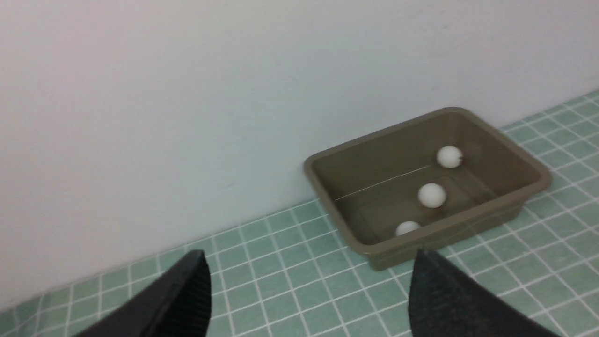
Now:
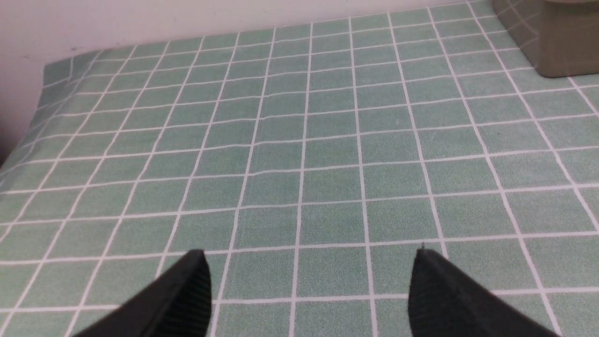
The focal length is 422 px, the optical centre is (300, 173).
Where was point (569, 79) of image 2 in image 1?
[389, 270]
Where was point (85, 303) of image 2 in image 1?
out of view
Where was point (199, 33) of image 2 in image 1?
[123, 263]
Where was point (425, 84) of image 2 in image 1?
[306, 291]
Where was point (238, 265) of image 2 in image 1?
out of view
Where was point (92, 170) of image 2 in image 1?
out of view
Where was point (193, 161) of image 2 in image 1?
out of view
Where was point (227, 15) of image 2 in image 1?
[145, 245]
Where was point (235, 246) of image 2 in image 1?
out of view
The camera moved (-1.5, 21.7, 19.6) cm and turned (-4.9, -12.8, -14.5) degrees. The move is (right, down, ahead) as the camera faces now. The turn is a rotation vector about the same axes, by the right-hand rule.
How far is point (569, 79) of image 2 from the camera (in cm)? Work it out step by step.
In image 1: (389, 270)
Lens distortion: small
With the camera's turn undone = (389, 270) rotated by (4.9, 12.8, 14.5) degrees = (465, 270)
Parallax in y = 270 − 79 = 191 px
Pixels from centre = 270 − 173 = 97 px
Depth = (focal length × move down − pixels from centre × move ahead) / parallax = (422 × 21.7 − 97 × 19.6) / 191 = (9157.4 − 1901.2) / 191 = 7256.2 / 191 = 38.0 cm
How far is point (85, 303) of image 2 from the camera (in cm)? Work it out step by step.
In image 1: out of view, so can't triangulate
Depth by eye ≈ 28.5 cm
